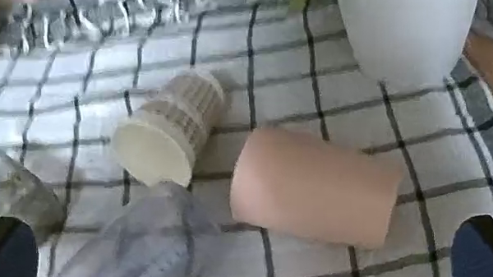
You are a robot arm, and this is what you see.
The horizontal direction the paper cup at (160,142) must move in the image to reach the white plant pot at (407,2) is right.
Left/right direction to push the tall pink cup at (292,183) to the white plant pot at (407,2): right.
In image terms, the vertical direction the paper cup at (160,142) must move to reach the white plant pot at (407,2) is up.
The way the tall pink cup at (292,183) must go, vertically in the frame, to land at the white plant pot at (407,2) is up.
